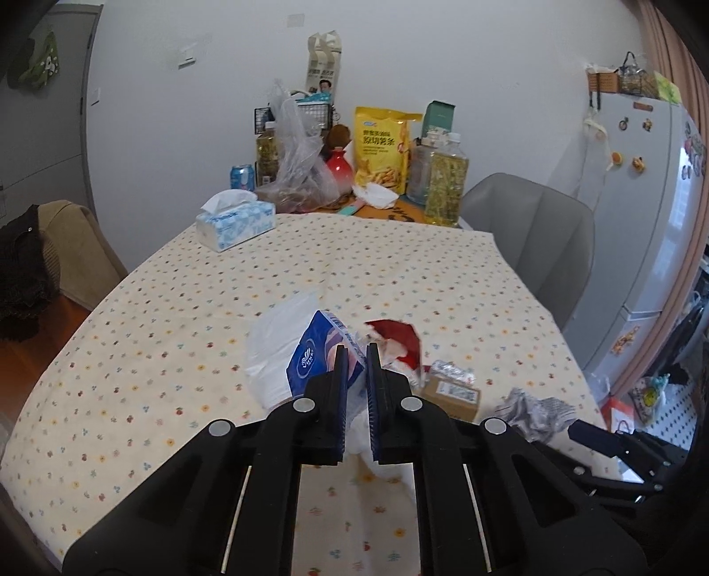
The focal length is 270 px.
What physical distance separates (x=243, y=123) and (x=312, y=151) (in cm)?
51.0

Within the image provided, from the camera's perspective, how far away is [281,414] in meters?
0.072

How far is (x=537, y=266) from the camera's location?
2.211ft

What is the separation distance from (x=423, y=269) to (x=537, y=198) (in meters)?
0.576

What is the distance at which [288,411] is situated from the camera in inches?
2.88

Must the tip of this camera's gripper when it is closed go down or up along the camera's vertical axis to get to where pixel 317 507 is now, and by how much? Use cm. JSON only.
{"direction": "down", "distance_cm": 11.6}

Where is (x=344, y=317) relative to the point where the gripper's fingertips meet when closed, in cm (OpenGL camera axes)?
(-1.2, -0.4, -18.2)

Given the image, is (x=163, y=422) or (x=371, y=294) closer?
(x=163, y=422)

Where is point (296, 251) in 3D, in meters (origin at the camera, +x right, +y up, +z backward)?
(-0.097, 0.055, -0.452)

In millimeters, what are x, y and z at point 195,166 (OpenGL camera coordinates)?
(-681, 501, -946)

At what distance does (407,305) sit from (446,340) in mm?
73

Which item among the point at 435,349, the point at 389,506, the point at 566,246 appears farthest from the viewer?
the point at 566,246

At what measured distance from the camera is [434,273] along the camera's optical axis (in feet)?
1.389

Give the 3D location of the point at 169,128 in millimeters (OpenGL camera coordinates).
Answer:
(-816, 685, -847)

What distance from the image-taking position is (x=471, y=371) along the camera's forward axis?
25.3 centimetres

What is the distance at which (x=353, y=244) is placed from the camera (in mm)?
492

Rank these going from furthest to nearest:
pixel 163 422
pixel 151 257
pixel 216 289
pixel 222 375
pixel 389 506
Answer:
pixel 151 257 > pixel 216 289 > pixel 222 375 > pixel 163 422 > pixel 389 506

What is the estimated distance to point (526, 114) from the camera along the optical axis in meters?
0.787

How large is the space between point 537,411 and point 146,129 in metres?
1.536

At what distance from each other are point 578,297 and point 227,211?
83.4 cm

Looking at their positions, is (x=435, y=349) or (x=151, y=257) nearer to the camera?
(x=435, y=349)

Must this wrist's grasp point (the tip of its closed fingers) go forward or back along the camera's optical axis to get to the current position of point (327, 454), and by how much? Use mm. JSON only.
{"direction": "back", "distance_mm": 66}

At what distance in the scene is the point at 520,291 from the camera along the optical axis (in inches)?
15.73

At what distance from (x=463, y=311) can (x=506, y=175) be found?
0.673 metres

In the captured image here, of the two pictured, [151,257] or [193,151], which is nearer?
[151,257]

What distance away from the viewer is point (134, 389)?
7.39 inches

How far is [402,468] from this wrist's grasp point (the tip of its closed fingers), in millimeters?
115
